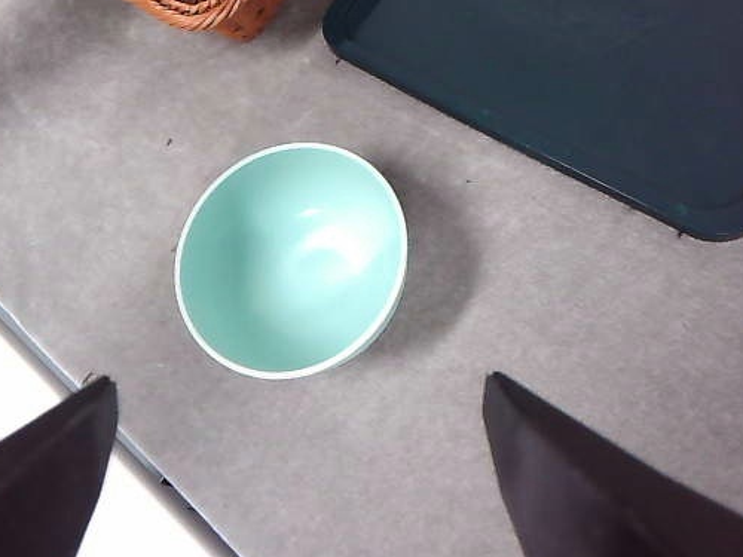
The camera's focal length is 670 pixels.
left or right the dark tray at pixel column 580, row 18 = right
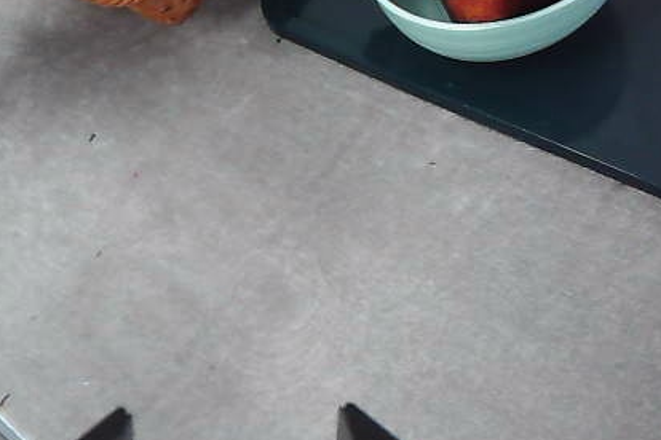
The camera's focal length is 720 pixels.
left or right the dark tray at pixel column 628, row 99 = right
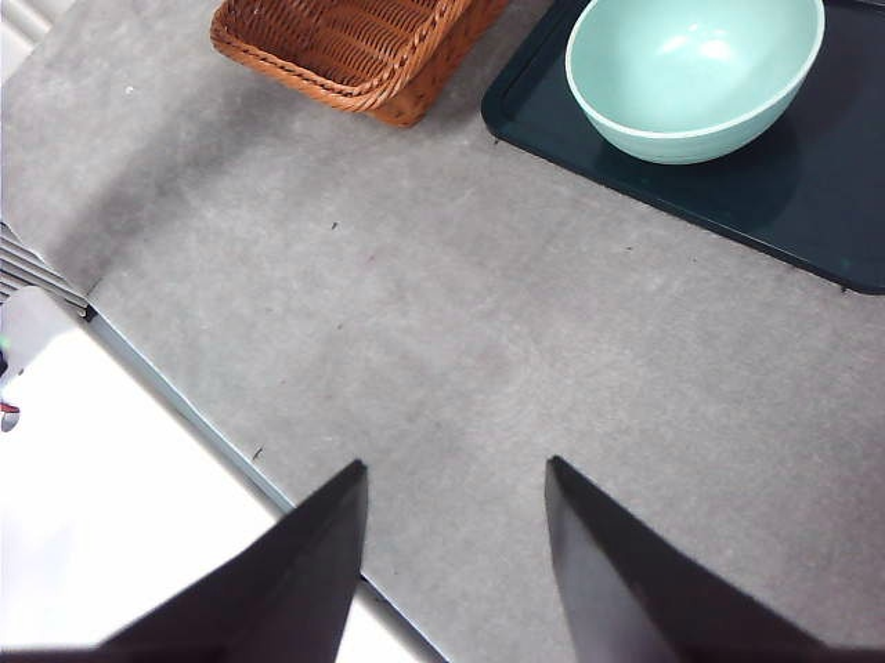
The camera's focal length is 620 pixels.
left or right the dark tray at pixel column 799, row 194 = right
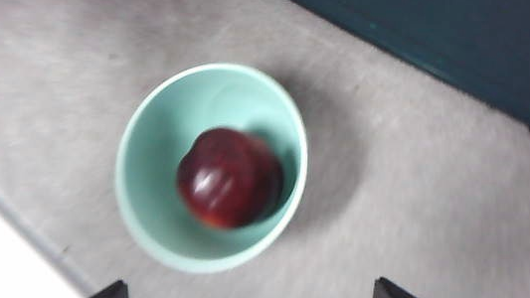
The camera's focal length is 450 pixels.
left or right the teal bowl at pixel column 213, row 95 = left
